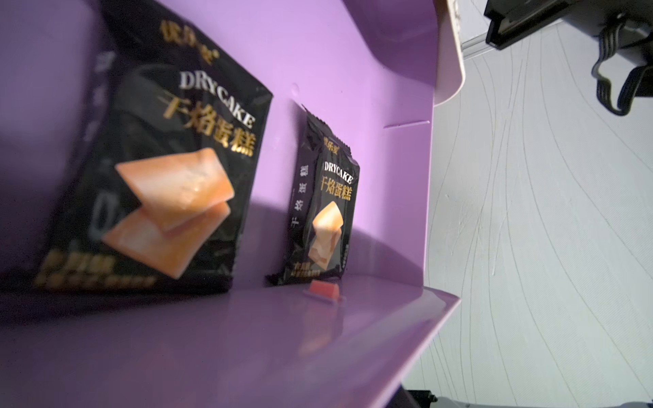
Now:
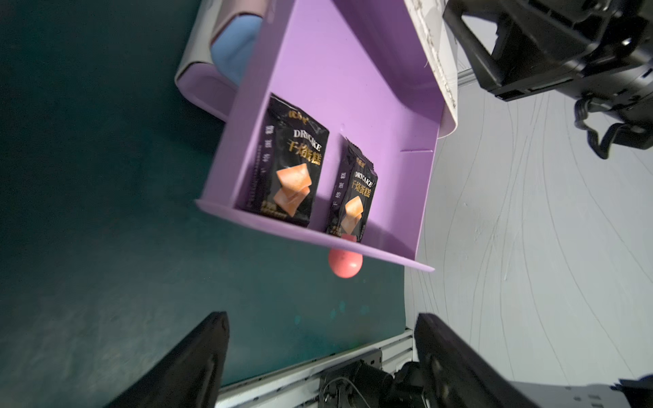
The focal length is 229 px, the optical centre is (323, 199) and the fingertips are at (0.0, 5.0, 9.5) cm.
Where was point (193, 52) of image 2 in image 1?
out of view
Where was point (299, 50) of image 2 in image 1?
out of view
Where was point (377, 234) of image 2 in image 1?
[365, 248]
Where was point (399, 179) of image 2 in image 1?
[387, 166]
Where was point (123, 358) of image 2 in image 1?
out of view
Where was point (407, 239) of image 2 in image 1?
[410, 250]
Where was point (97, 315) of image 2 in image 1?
out of view
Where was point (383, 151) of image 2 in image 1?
[362, 129]
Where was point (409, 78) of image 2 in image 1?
[386, 26]
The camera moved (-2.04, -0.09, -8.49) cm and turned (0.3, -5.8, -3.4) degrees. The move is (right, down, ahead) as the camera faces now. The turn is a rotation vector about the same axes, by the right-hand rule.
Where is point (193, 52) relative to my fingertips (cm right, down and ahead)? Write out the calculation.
In image 1: out of view, so can't triangulate
Depth by eye: about 20.3 cm
Right of the camera: about -11.6 cm
Down from the camera: about -12.2 cm
From the fingertips = (right, down, depth) - fingertips = (-11.6, -12.2, 20.3) - (0.0, 5.0, 9.5) = (-11.6, -17.2, 10.8) cm
Would closing now pinch that exact spot? no
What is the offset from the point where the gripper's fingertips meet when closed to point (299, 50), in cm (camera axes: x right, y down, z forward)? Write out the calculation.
In image 1: out of view, so can't triangulate
Depth by eye: about 16.1 cm
Right of the camera: about -1.7 cm
Down from the camera: about -9.9 cm
From the fingertips = (right, down, depth) - fingertips = (-1.7, -9.9, 16.1) - (0.0, 5.0, 9.5) = (-1.7, -14.9, 6.6) cm
Would closing now pinch that exact spot? no
